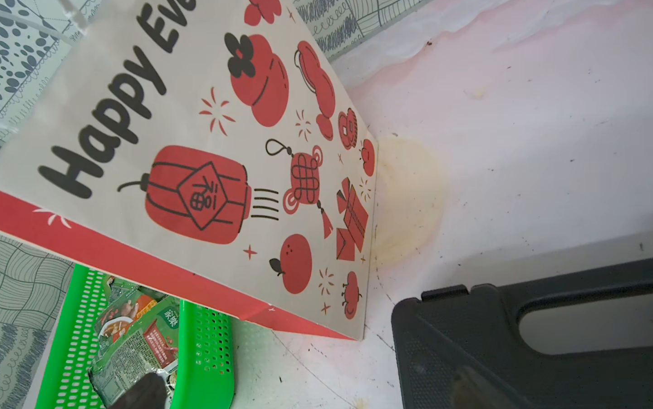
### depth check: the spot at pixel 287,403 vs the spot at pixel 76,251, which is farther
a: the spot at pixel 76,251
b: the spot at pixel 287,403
b

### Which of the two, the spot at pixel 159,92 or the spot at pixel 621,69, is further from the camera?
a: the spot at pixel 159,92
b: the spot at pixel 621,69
b

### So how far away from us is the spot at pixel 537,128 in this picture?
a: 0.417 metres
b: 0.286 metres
b

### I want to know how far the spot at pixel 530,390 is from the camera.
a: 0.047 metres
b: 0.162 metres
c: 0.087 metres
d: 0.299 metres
b

